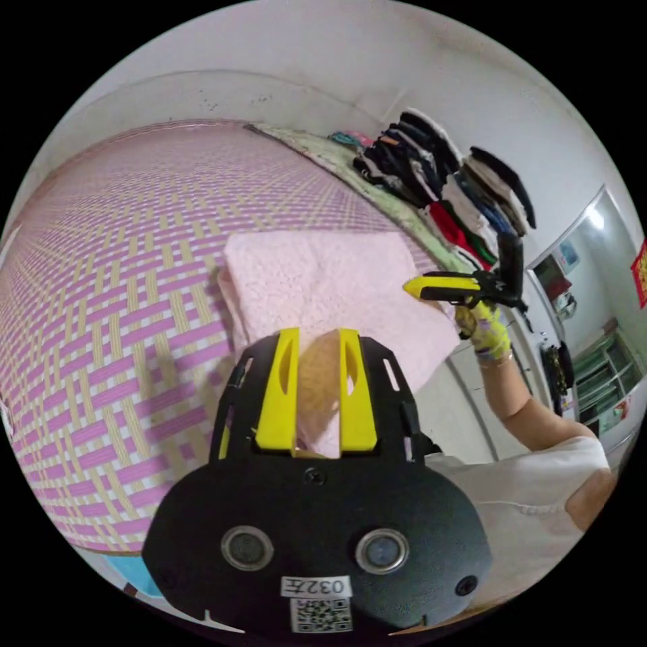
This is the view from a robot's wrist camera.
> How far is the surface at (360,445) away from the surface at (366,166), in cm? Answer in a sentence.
The surface at (360,445) and the surface at (366,166) are 86.6 cm apart.
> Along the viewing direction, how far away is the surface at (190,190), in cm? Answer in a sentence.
The camera is separated from the surface at (190,190) by 24.9 cm.
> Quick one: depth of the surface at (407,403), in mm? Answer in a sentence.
The surface at (407,403) is at a depth of 74 mm.
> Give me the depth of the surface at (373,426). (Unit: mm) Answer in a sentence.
From the viewpoint of this photo, the surface at (373,426) is 66 mm away.
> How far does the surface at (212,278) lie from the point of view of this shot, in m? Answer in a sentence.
The distance from the camera to the surface at (212,278) is 0.176 m.
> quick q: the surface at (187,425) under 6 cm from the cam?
No
